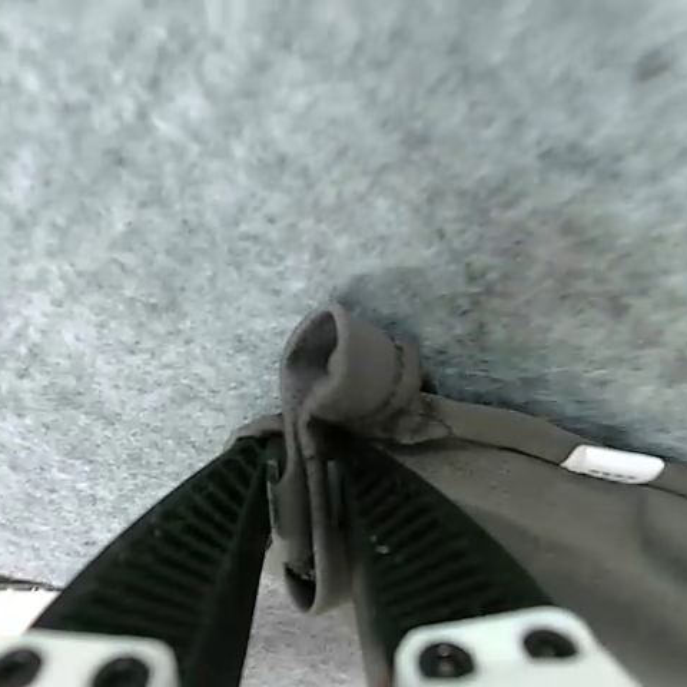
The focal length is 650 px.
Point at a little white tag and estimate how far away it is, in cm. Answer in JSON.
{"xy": [613, 464], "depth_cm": 12.7}
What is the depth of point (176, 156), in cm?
10.6
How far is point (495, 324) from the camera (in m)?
0.12
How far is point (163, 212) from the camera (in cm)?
11.4
